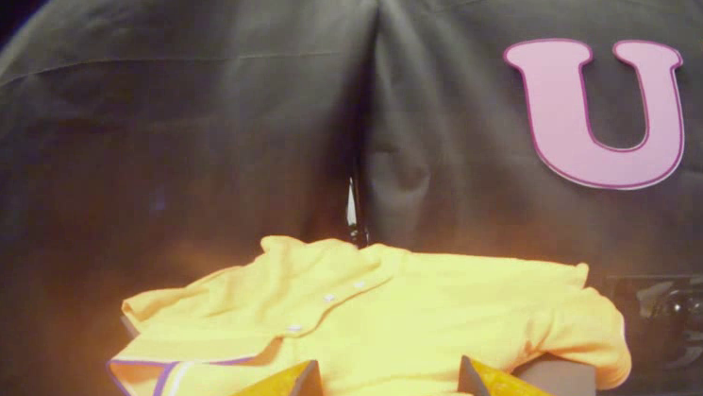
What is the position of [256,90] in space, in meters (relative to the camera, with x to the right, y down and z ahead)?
(-0.158, -0.204, 0.462)

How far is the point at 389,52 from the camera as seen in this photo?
1.793 ft

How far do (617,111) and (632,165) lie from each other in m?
0.102

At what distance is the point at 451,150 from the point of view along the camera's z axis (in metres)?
0.543

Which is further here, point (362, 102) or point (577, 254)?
point (362, 102)

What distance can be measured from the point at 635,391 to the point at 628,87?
1.697 feet

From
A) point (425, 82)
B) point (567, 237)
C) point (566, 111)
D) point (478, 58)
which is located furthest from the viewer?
point (425, 82)

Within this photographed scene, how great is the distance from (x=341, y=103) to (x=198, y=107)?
24.3 centimetres

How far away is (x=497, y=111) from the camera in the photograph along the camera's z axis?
48.2cm

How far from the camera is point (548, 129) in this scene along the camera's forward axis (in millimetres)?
427

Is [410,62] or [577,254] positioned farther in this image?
[410,62]

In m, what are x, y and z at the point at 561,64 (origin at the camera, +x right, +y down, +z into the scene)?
(0.321, -0.270, 0.375)

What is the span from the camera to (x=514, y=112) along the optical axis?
1.519 feet

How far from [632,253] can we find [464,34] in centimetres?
53.9

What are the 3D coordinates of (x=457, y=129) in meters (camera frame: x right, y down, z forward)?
(0.186, -0.150, 0.531)

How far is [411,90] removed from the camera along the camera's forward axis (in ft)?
1.799

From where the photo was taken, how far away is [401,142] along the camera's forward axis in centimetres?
57.1

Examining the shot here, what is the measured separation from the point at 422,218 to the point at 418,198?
0.045 metres

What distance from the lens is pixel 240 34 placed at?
1.444 feet

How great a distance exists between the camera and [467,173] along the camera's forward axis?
53.9 centimetres

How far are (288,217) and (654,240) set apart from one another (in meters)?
0.621

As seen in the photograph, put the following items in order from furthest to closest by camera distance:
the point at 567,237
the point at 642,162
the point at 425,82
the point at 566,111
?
the point at 425,82 → the point at 567,237 → the point at 566,111 → the point at 642,162

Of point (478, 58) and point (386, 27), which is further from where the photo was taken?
point (386, 27)
